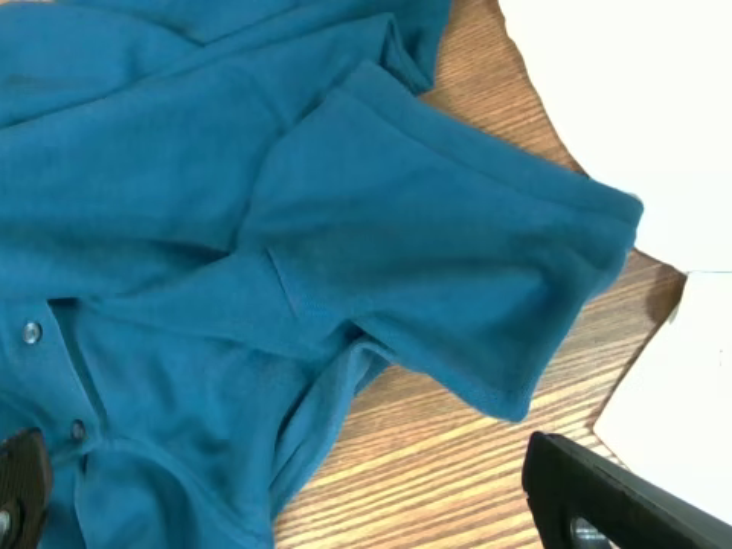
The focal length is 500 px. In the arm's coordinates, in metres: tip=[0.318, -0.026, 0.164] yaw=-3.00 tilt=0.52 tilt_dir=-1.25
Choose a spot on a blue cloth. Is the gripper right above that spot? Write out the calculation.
Blue cloth: at (154, 182)
Going straight down, the gripper lands at: (329, 366)
Offset right in the picture ≈ -0.096 m
Offset up in the picture ≈ 0.098 m
Picture right, in the arm's axes = (cos(yaw), sin(yaw)) = (cos(-3.00), sin(-3.00)) = (-0.990, -0.141)
Picture up, in the arm's axes = (-sin(yaw), cos(yaw)) = (0.141, -0.990)
Move = offset right × picture right + offset up × picture up = -0.096 × (-0.990, -0.141) + 0.098 × (0.141, -0.990) = (0.109, -0.083) m
Target = tip + move = (0.318, -0.026) + (0.109, -0.083) = (0.427, -0.109) m
Distance to move = √(0.109² + (-0.083)²) = 0.137 m
Lined up (within 0.02 m)? 0.137 ≥ 0.02, so no
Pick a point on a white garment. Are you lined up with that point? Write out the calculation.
White garment: at (659, 75)
Going straight down, the gripper lands at: (329, 366)
Offset right in the picture ≈ 0.169 m
Offset up in the picture ≈ 0.150 m
Picture right, in the arm's axes = (cos(yaw), sin(yaw)) = (cos(-3.00), sin(-3.00)) = (-0.990, -0.141)
Picture up, in the arm's axes = (-sin(yaw), cos(yaw)) = (0.141, -0.990)
Move = offset right × picture right + offset up × picture up = 0.169 × (-0.990, -0.141) + 0.150 × (0.141, -0.990) = (-0.146, -0.172) m
Target = tip + move = (0.318, -0.026) + (-0.146, -0.172) = (0.172, -0.198) m
Distance to move = √((-0.146)² + (-0.172)²) = 0.226 m
Lined up (within 0.02 m)? 0.226 ≥ 0.02, so no
